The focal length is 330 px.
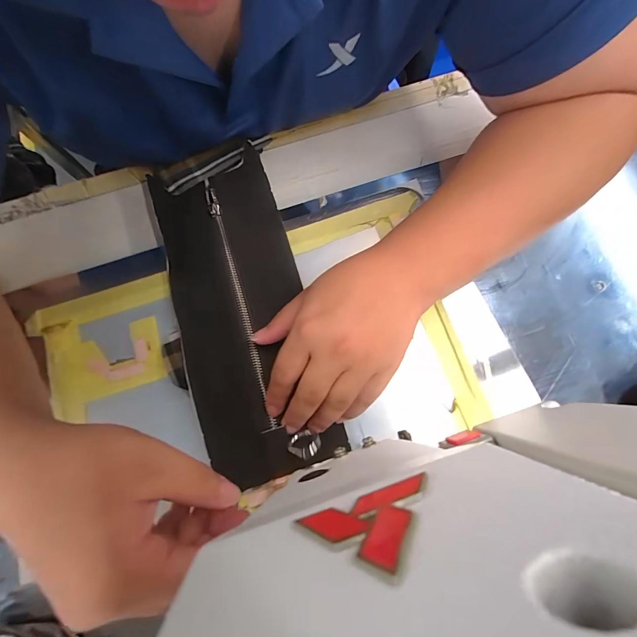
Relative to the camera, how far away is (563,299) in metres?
0.307

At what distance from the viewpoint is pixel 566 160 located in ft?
0.801

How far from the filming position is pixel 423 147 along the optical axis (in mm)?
362

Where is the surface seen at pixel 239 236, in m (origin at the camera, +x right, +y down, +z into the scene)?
(-0.075, -0.078, 0.314)

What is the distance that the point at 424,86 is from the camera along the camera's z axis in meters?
0.378

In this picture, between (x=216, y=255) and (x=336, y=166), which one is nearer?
(x=216, y=255)

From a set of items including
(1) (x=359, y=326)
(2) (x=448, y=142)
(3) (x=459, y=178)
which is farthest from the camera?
(2) (x=448, y=142)

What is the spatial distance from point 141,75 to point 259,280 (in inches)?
6.79

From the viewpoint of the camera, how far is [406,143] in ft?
1.208

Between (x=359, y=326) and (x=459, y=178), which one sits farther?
(x=459, y=178)

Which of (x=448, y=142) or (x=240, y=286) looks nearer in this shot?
(x=240, y=286)

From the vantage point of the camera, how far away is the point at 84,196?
0.353 meters

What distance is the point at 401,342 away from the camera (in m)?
0.247

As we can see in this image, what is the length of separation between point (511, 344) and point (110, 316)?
0.367m

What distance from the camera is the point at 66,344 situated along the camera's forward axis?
298 millimetres

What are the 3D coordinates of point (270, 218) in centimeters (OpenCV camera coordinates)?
(-4.6, -9.6, 31.8)

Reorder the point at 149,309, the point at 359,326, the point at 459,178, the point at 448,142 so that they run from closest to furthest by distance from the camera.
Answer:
the point at 359,326
the point at 459,178
the point at 149,309
the point at 448,142

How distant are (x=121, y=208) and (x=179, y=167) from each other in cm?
7.7

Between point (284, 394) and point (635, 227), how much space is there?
0.423m

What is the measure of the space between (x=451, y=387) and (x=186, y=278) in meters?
0.260

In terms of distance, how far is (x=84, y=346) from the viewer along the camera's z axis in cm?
30.0

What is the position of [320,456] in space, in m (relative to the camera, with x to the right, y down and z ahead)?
(0.002, 0.106, 0.253)
